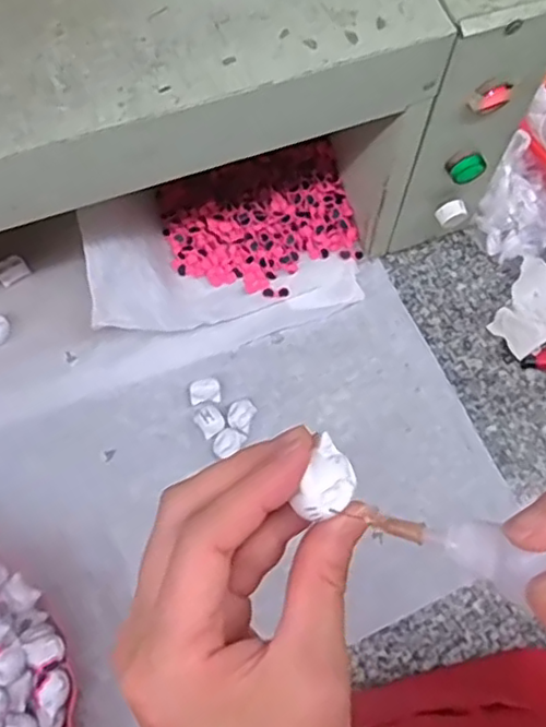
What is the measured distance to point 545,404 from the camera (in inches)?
23.53

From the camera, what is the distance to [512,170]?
24.11 inches

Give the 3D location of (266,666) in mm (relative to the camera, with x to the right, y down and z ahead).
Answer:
(-1, 86, 205)

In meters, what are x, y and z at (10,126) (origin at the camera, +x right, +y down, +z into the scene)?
(-0.136, -0.123, 0.346)

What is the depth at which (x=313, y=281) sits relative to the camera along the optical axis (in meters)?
0.618

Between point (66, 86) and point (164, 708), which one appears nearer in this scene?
point (164, 708)

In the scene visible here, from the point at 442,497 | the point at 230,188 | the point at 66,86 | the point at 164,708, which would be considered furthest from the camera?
the point at 230,188

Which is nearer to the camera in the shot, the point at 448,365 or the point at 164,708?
the point at 164,708

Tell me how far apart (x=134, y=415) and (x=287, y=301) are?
166 millimetres

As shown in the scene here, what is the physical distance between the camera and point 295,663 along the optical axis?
0.207m

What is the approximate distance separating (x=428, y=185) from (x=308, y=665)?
44.4 centimetres

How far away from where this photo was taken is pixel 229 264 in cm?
61.2

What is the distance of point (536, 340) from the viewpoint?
0.593 m

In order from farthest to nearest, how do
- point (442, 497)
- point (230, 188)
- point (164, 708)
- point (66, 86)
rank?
point (230, 188)
point (442, 497)
point (66, 86)
point (164, 708)

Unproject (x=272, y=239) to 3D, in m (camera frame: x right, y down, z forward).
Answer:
(0.000, -0.113, 0.612)

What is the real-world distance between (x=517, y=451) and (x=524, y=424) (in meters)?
0.026

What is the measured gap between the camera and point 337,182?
2.035 feet

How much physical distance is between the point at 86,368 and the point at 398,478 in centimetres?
28.1

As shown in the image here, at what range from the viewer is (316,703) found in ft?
0.669

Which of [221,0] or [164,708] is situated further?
[221,0]

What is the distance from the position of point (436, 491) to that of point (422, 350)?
12.3 cm

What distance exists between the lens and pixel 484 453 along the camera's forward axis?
587 mm

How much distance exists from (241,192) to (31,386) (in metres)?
0.255
